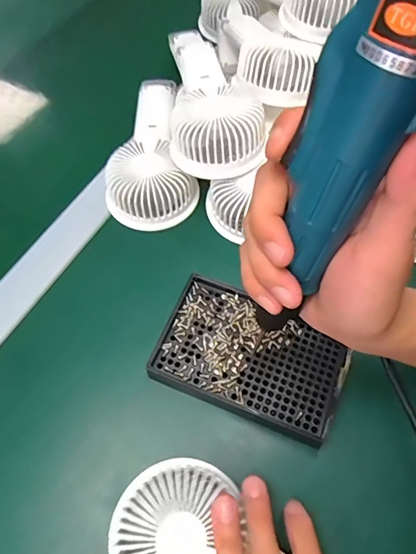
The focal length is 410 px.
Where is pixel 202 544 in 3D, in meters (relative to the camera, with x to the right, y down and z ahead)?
(-0.003, 0.153, 0.236)

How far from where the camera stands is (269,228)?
199 mm

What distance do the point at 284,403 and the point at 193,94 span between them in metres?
0.27

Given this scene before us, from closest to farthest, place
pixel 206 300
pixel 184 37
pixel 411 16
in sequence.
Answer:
pixel 411 16
pixel 206 300
pixel 184 37

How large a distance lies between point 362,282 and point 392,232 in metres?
0.03

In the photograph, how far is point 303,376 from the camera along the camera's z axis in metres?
0.31

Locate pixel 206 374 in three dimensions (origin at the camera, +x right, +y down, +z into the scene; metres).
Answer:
(-0.001, 0.073, 0.310)

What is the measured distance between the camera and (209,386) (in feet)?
1.00

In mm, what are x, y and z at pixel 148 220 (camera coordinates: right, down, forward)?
(-55, -52, 384)

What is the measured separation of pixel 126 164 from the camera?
14.74 inches

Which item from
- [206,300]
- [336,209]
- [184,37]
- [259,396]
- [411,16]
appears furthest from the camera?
[184,37]

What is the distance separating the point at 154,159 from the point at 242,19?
21.6 cm

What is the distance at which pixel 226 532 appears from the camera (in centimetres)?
22.7

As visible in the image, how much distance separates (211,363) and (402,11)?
24.5cm

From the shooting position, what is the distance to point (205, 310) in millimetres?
335

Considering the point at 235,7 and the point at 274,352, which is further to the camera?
the point at 235,7

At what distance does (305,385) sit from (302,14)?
1.057 feet

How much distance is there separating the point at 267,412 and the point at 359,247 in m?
0.16

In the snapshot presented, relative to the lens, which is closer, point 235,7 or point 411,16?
point 411,16

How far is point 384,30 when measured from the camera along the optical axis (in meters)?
0.13

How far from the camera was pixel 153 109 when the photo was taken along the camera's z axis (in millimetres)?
425

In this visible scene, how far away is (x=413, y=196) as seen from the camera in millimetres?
170

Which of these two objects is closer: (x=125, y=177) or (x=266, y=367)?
(x=266, y=367)
